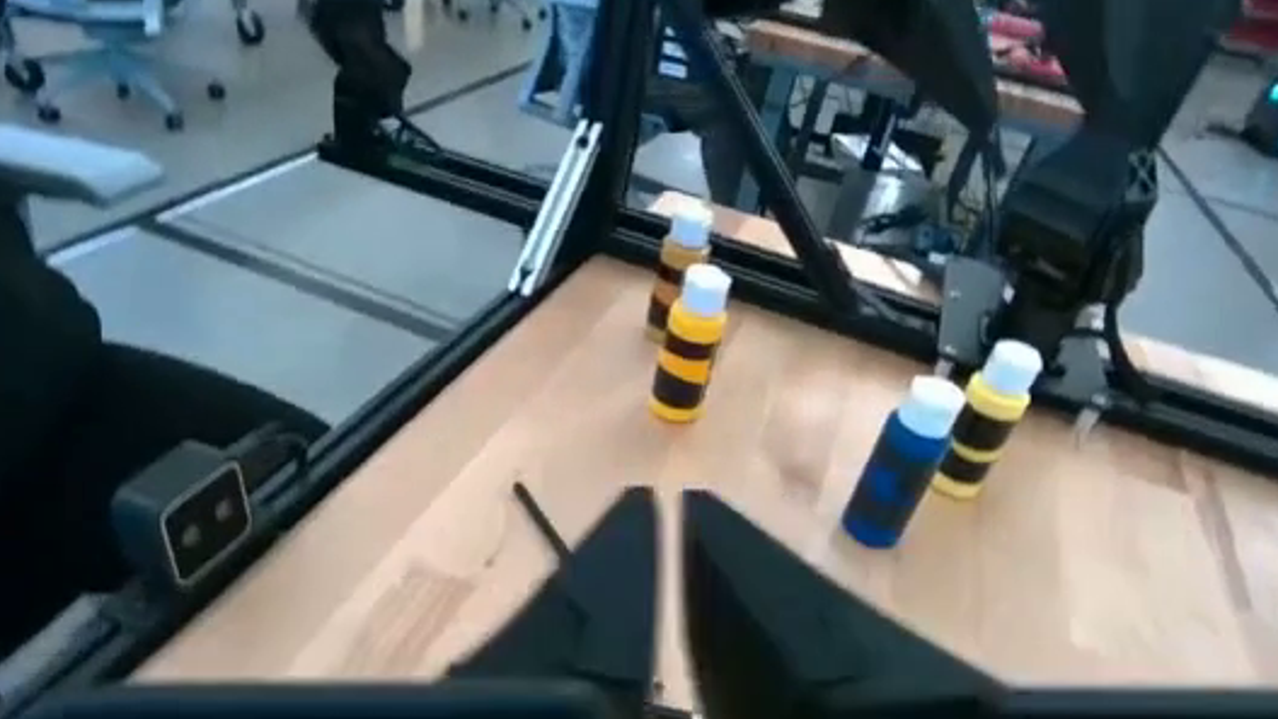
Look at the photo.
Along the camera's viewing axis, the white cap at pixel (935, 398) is 39 cm out.
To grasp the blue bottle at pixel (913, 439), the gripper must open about 3 cm.
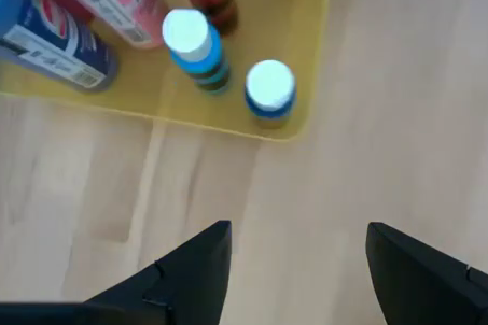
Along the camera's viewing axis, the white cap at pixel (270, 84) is 20 cm out.
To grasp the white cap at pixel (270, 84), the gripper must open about 3 cm.
